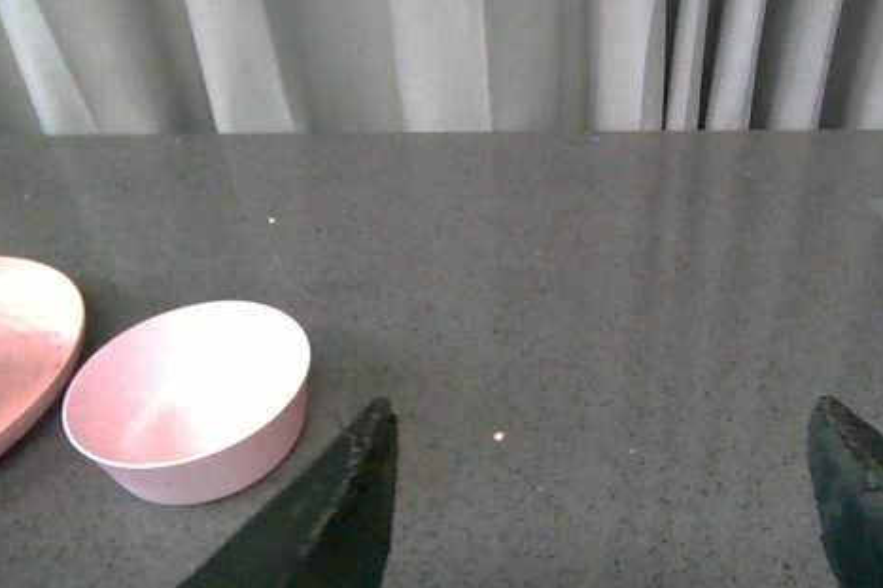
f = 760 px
Question: For the bowl, is its width over 2.3 in?
Answer: Yes

Question: Tell me how far into the scene the bowl sits, measured from the camera. No need to be exact.
Answer: Approx. 17 in

